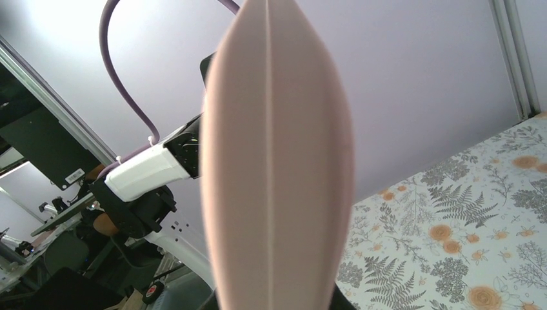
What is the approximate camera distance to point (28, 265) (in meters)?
2.660

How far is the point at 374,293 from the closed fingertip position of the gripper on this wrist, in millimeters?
533

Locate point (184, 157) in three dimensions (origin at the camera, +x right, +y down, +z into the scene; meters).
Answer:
(-0.108, 0.000, 0.329)

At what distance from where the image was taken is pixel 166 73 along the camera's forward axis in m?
0.688

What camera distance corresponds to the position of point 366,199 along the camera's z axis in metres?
0.762

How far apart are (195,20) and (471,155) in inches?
28.96

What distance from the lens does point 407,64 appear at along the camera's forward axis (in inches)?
26.33

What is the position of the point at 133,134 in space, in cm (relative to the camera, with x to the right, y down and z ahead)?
(-39.0, -6.3, 76.4)

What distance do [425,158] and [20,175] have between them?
424.3 cm

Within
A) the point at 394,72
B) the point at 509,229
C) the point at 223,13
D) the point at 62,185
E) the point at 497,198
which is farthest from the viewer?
the point at 62,185

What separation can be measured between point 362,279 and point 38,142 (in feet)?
3.092

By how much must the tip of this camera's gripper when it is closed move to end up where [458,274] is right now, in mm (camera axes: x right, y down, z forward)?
(318, 169, 382)

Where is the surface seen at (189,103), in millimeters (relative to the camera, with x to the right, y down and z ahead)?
(-222, -142, 720)

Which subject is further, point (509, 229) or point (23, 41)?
point (23, 41)

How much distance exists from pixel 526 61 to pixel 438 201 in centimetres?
39.0

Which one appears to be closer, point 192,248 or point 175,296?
point 192,248

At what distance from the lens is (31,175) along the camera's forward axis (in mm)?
3255

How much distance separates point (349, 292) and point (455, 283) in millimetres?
574

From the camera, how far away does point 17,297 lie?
7.768 ft

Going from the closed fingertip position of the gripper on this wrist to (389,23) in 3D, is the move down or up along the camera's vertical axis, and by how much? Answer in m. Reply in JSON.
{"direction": "up", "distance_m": 0.340}

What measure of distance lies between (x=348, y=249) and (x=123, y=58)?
2.349ft

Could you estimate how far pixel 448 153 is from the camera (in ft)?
2.514

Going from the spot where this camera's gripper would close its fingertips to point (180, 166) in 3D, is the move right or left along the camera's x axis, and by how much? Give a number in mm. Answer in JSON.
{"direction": "left", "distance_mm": 118}

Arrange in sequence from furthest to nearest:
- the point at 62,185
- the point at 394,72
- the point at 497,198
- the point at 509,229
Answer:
the point at 62,185 → the point at 394,72 → the point at 497,198 → the point at 509,229

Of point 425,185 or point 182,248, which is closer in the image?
point 182,248

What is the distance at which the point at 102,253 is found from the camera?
328.0 cm

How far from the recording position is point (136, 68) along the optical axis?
68.4 centimetres
